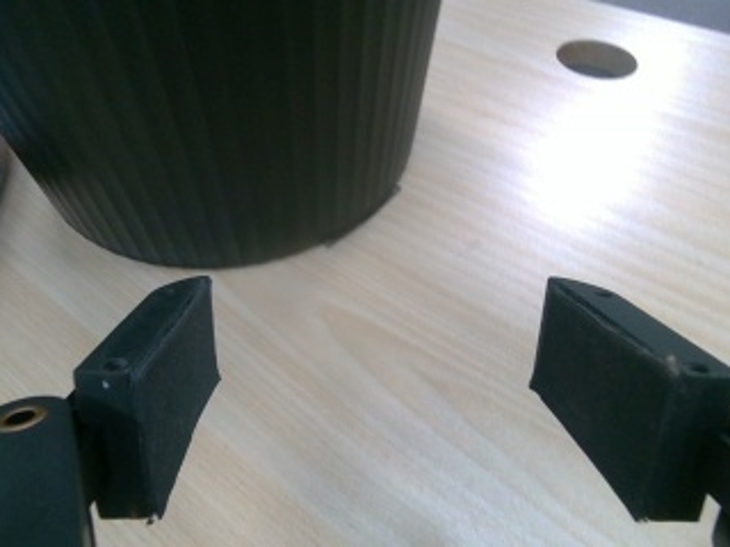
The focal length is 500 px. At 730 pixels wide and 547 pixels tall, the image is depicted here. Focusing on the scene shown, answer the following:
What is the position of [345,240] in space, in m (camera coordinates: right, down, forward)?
(-0.009, -0.015, 0.224)

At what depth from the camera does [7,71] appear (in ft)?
0.458

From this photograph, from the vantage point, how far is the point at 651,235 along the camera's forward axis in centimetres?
23.3

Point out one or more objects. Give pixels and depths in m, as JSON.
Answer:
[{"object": "bin", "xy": [190, 112], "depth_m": 0.149}]

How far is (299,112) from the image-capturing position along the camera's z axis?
0.162m

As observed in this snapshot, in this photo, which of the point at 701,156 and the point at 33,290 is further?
the point at 701,156

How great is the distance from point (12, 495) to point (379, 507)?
0.126 m

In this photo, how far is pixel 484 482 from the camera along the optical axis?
0.163 metres

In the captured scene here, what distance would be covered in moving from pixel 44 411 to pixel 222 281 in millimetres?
148

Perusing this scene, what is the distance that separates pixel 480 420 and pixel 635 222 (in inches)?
5.09

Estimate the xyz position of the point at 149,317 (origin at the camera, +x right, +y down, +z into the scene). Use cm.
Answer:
(-3.6, 0.7, 7.9)

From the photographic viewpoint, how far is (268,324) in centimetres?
19.5

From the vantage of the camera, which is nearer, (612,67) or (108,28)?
(108,28)

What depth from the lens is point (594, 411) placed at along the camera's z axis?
8.6 centimetres

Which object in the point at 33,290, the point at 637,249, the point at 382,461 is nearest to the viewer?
the point at 382,461

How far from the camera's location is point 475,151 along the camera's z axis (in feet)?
0.872

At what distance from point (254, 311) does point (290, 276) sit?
0.022 m

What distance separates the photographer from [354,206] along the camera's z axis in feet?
0.709
